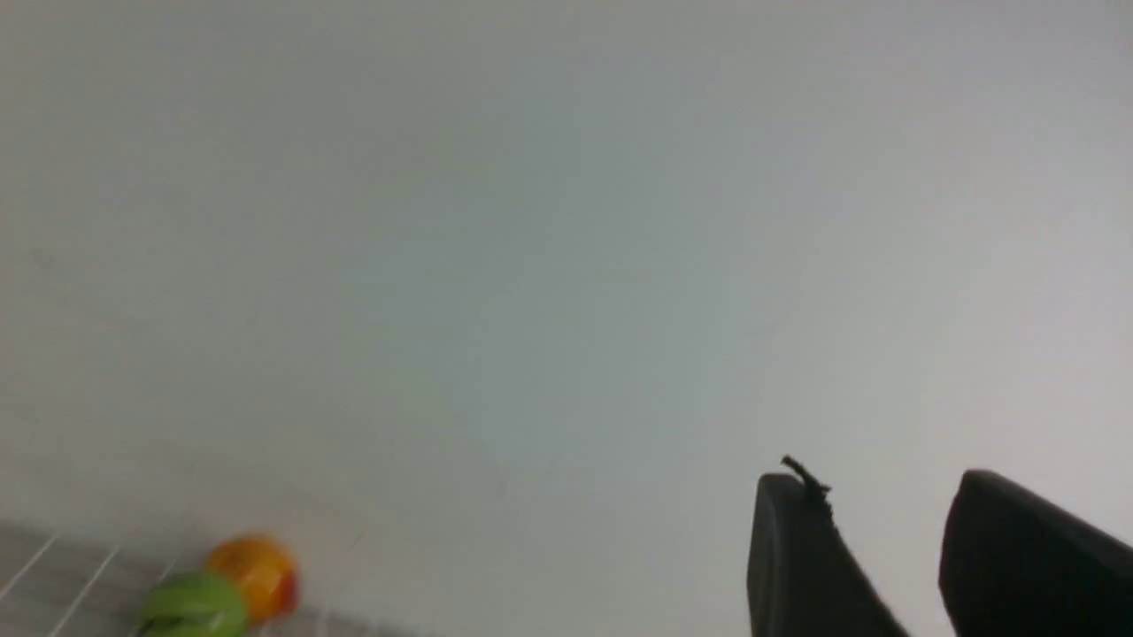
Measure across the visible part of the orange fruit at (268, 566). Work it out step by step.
Real size ≈ 4.2 cm
Opposite edges: (239, 591), (288, 550)
Apparent size = sqrt((288 - 239)^2 + (591 - 550)^2) = 64 px
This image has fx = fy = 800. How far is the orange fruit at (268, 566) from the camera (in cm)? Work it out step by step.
Distance = focal length * real size / apparent size = 800 * 4.2 / 64 = 52.5 cm
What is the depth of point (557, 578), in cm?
58.1
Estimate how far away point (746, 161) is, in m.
0.490
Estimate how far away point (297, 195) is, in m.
0.474
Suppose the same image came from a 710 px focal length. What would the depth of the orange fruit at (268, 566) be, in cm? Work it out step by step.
Distance = focal length * real size / apparent size = 710 * 4.2 / 64 = 46.6 cm
